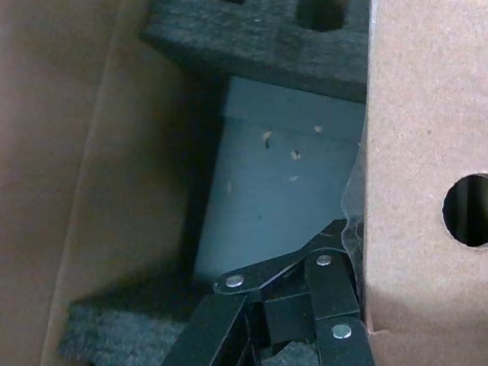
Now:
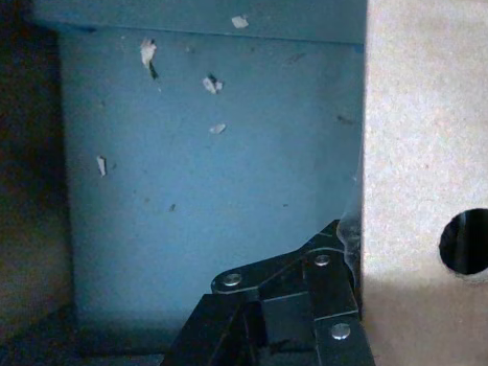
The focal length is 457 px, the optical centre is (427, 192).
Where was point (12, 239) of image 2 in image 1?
[174, 221]
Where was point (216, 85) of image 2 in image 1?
[298, 155]
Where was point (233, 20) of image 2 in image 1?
[314, 127]
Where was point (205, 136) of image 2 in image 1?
[285, 181]
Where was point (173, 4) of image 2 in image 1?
[287, 115]
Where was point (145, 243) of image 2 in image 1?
[240, 234]
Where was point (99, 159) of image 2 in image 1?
[229, 184]
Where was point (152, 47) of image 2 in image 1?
[269, 132]
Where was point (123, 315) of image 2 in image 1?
[219, 274]
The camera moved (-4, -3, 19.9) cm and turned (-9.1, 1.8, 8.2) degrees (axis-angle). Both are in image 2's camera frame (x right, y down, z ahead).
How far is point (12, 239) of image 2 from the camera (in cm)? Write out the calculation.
Same point in image 1: (174, 221)
Lens distortion: too large to triangulate
Estimated depth: about 23.8 cm
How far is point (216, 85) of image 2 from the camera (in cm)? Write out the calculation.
Same point in image 1: (298, 155)
Lens distortion: small
Corrected for the turn = (298, 155) rotated by (9.1, -1.8, -8.2) degrees = (270, 101)
Disparity in x = 270 - 216 = 54 px
Pixels from centre = 270 - 427 = -157 px
Depth = (focal length * move right - pixels from centre * move ahead) / disparity = (457 * (-4) - (-157) * 19.9) / 54 = (-1828 - (-3124.3)) / 54 = 1296.3 / 54 = 24.0 cm
